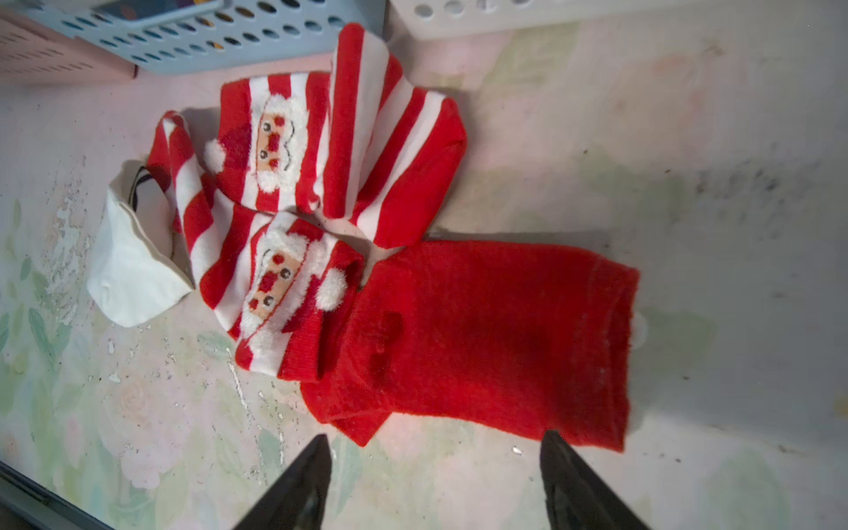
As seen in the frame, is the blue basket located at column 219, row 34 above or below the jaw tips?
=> Above
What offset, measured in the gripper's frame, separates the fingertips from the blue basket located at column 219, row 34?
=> Left 12.1 cm, then up 12.6 cm, then forward 14.5 cm
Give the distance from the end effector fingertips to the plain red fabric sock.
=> 5.6 cm
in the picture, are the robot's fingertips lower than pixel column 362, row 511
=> No
